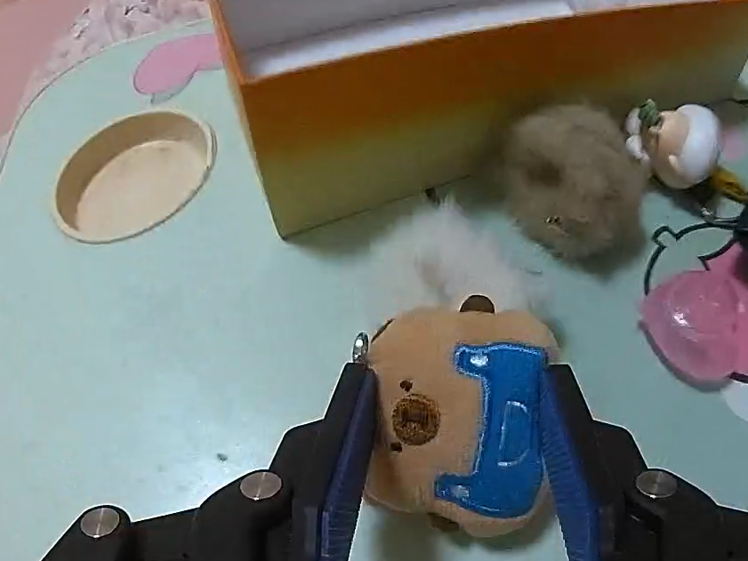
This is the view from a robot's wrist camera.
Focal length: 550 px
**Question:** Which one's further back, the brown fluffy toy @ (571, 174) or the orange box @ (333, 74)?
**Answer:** The brown fluffy toy, I'd say.

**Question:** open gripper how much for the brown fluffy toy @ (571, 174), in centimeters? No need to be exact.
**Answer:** I'd say 5 cm.

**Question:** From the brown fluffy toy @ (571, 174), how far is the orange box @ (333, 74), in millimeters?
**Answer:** I'd say 80 mm.

